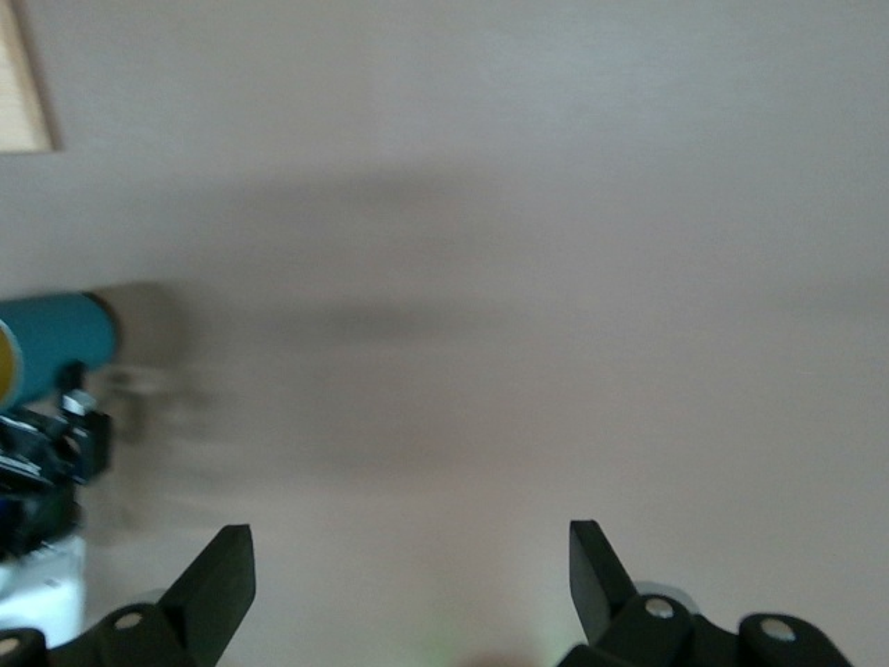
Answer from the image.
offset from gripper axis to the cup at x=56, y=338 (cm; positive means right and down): [-29.2, -2.8]
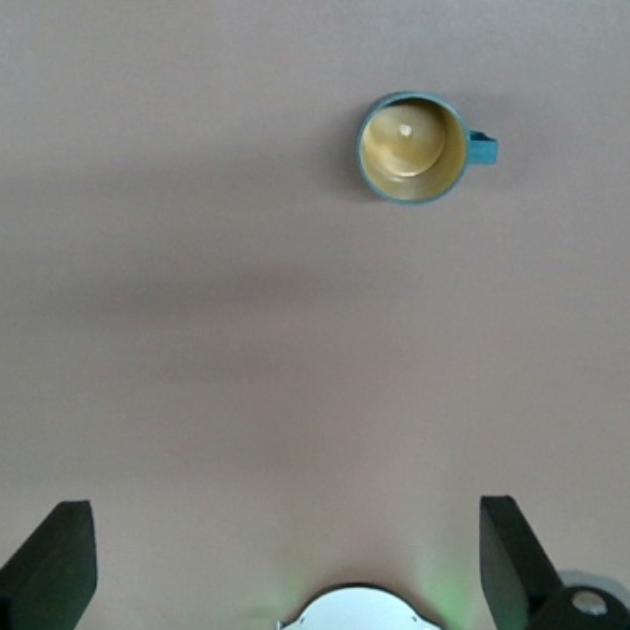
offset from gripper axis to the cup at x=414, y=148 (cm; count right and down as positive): [8.6, -11.9]
